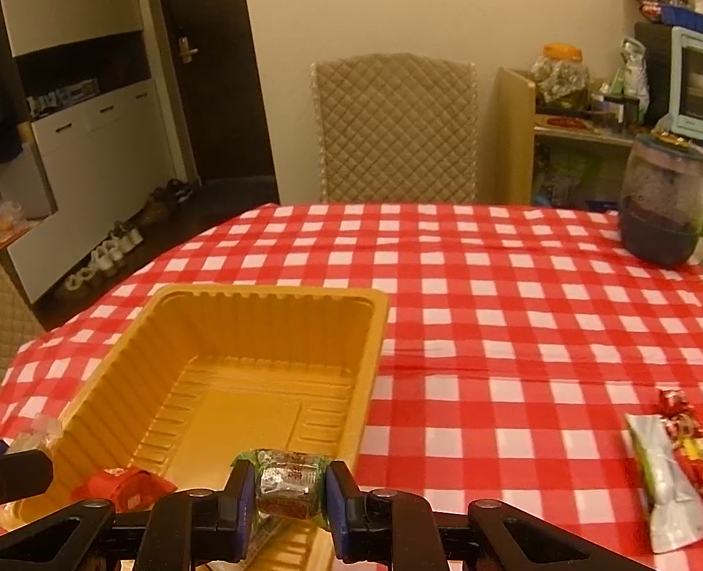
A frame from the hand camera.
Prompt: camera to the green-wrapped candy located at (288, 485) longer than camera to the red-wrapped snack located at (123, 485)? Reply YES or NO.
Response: NO

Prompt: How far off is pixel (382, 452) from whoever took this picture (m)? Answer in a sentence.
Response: The camera is separated from pixel (382, 452) by 0.333 metres.

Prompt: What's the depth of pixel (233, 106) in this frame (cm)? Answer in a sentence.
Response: The depth of pixel (233, 106) is 306.9 centimetres.

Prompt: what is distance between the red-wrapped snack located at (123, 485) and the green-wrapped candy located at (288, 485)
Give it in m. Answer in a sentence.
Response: The vector from the red-wrapped snack located at (123, 485) to the green-wrapped candy located at (288, 485) has a length of 0.220 metres.

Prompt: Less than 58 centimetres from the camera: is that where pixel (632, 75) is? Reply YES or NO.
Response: NO

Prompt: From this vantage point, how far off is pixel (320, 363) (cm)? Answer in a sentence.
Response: Relative to the camera, pixel (320, 363) sits at a depth of 41.6 centimetres.

